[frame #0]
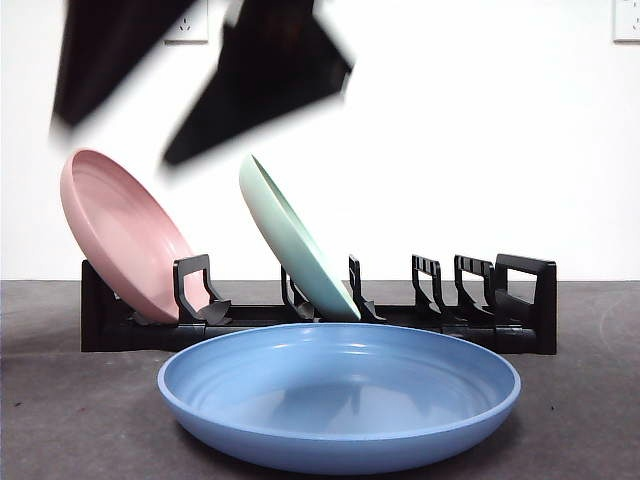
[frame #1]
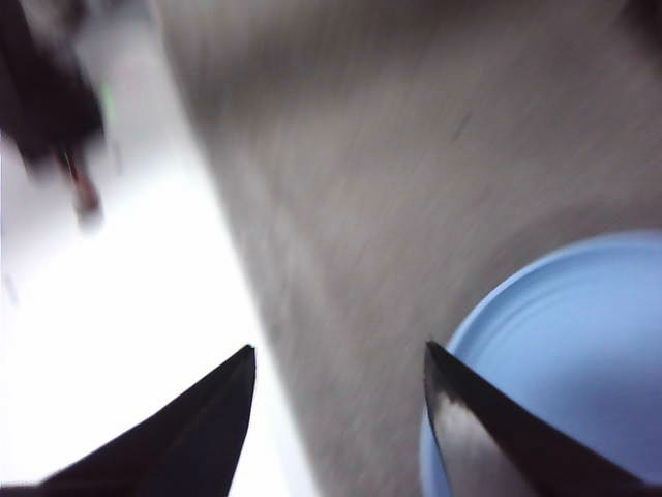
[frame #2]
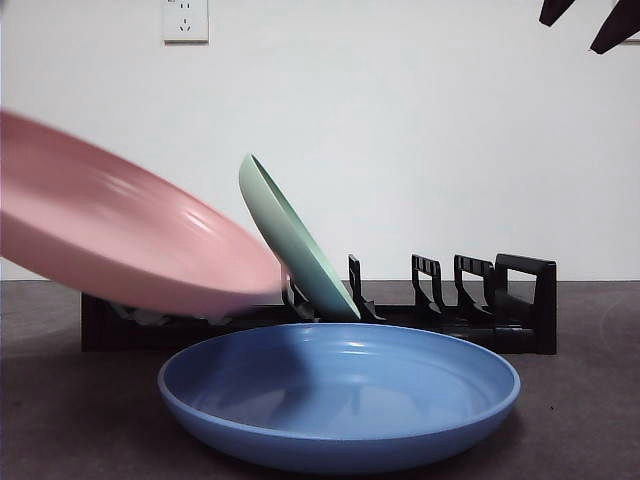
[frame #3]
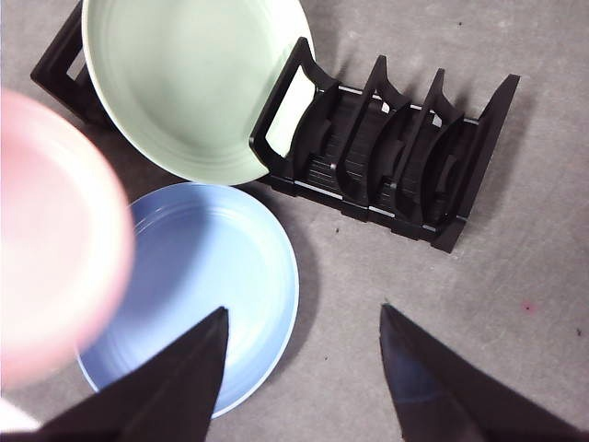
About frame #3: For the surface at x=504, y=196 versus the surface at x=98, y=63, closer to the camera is the surface at x=98, y=63.
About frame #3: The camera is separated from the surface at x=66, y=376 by 367mm.
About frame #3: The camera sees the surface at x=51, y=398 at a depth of 363mm.
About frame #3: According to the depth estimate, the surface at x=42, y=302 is 297mm from the camera.
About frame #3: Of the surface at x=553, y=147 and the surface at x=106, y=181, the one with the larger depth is the surface at x=553, y=147.
